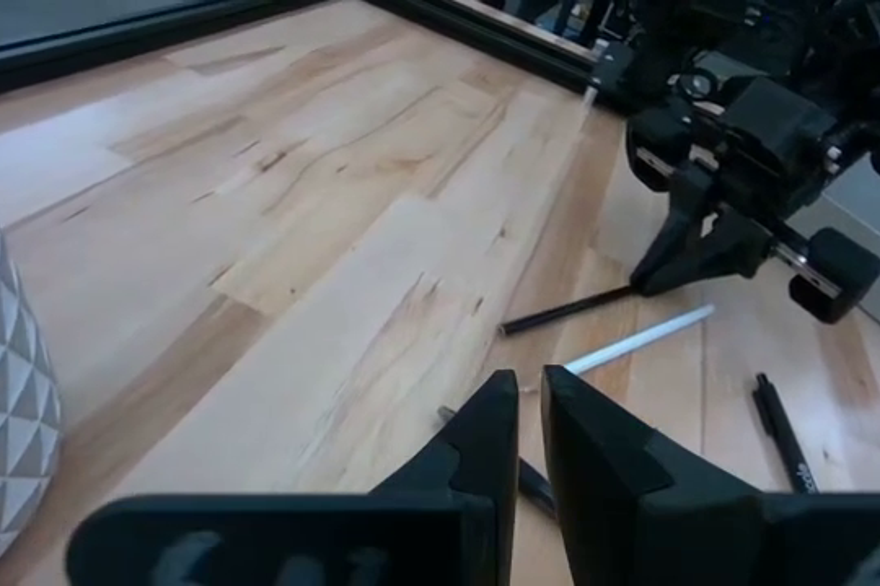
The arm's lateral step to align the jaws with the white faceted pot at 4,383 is thirteen centimetres left.
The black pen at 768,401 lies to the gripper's right.
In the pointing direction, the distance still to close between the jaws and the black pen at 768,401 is seventeen centimetres.
